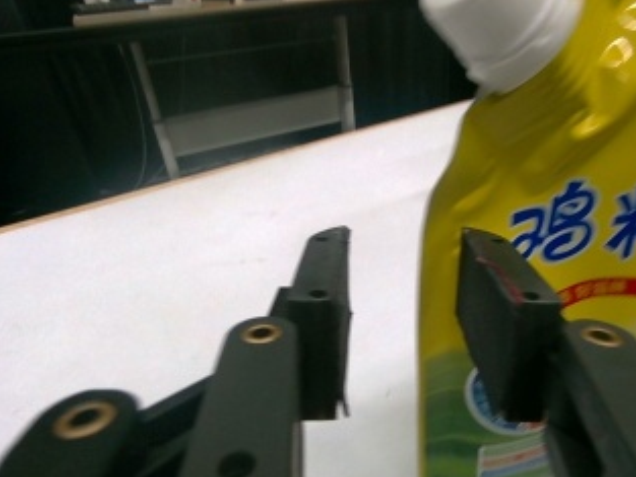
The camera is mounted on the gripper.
Query: Out of the spot at (153,193) and the spot at (334,364), which one is the farther away?
Result: the spot at (153,193)
Query: distance from the pouch at (602,230) to the spot at (313,437)?
Result: 16.9cm
Query: Check: the pouch at (602,230) nearer than 7cm to camera?
Result: no
Query: In terms of distance to the camera, which is greater: the spot at (151,431) or the spot at (458,435)?
Result: the spot at (458,435)
Query: For the log: distance between the spot at (151,431) and the spot at (153,193)?
Result: 43.0cm
Query: Please report the distance between the lens and the spot at (543,147).
Result: 8.7cm
Query: Quick sanity check: the spot at (509,86) more than 6cm out from the camera?
Result: yes
